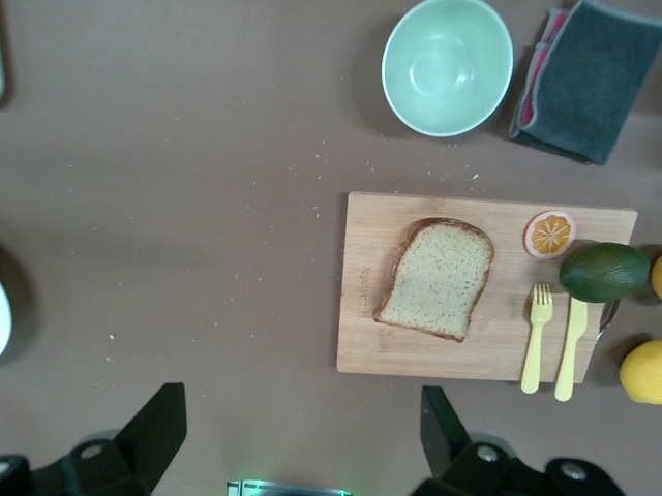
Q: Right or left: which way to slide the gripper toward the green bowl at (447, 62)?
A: Right.
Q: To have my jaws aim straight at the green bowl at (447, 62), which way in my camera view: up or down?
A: Up.
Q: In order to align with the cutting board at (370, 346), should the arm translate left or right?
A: Right.
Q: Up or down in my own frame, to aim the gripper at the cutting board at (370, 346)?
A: Down.
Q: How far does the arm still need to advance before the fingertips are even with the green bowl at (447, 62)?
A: Around 25.9 cm.
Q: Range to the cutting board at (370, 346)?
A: Around 51.3 cm.
